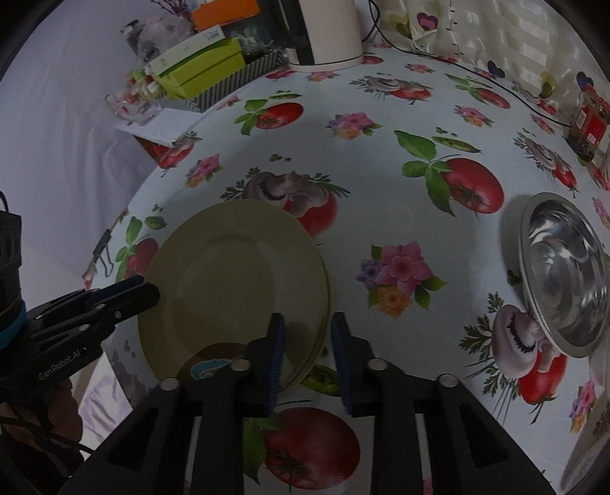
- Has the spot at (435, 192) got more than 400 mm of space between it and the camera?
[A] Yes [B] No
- B
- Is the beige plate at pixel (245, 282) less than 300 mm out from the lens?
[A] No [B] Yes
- B
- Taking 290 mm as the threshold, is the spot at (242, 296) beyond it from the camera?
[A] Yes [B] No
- B
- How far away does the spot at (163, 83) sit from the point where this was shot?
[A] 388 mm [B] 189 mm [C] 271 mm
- A
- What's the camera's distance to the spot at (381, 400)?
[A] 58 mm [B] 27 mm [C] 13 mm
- A
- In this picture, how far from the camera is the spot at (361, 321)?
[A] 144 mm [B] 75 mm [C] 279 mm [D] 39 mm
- A
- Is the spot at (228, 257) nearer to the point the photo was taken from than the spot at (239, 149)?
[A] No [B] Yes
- B
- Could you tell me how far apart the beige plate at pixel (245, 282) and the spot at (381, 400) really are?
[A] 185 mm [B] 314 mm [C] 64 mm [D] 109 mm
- D
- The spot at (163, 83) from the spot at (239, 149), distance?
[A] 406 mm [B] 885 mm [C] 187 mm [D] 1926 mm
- A
